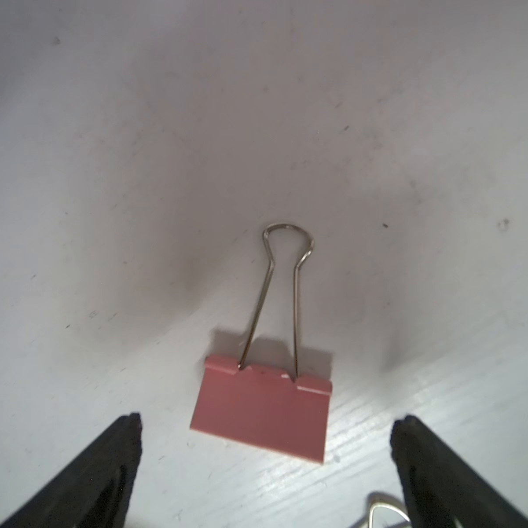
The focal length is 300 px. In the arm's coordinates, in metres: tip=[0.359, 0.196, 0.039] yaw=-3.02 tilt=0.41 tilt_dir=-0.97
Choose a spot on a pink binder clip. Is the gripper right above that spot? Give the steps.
Pink binder clip: pixel (258, 408)
Where the gripper would land: (277, 392)
Error right in the image ≈ -0.007 m
Error up in the image ≈ -0.006 m
Image right, in the arm's axes = (cos(yaw), sin(yaw)) = (cos(-3.02), sin(-3.02)) = (-0.993, -0.121)
Image up, in the arm's axes = (-sin(yaw), cos(yaw)) = (0.121, -0.993)
Move = error right × image right + error up × image up = -0.007 × (-0.993, -0.121) + (-0.006) × (0.121, -0.993) = (0.006, 0.007) m
Goal = tip + move = (0.359, 0.196) + (0.006, 0.007) = (0.365, 0.203) m
Distance to move = √(0.006² + 0.007²) = 0.009 m
Lined up (within 0.02 m)? 0.009 < 0.02, so yes
